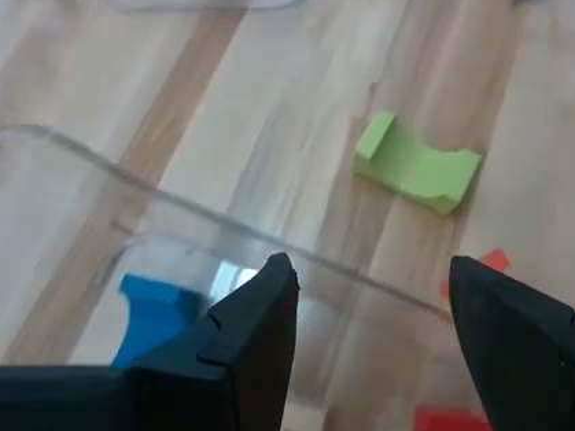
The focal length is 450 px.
In this image, the blue block located at [157, 315] sits on the gripper's left.
The gripper, to aim squarely at the blue block located at [157, 315], must move in the image down.
The blue block located at [157, 315] lies ahead of the gripper tips, along the gripper axis, by 0.087 m.
